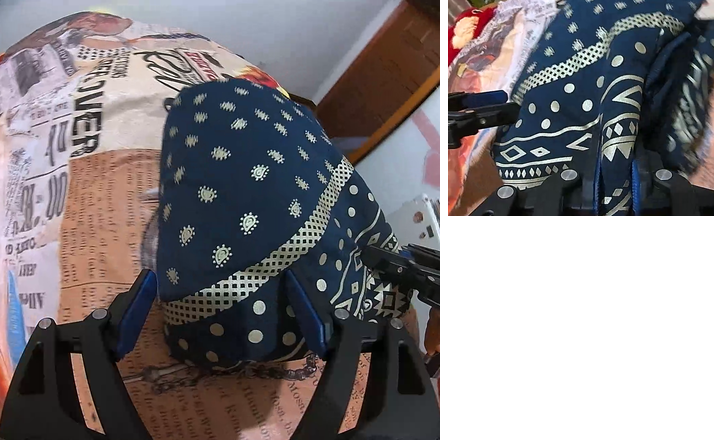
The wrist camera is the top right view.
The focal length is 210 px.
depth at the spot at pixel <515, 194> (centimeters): 7.4
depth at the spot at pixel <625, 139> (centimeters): 9.9
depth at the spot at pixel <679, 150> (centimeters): 14.7
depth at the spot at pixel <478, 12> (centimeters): 69.5
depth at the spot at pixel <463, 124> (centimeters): 13.8
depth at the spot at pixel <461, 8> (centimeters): 151.3
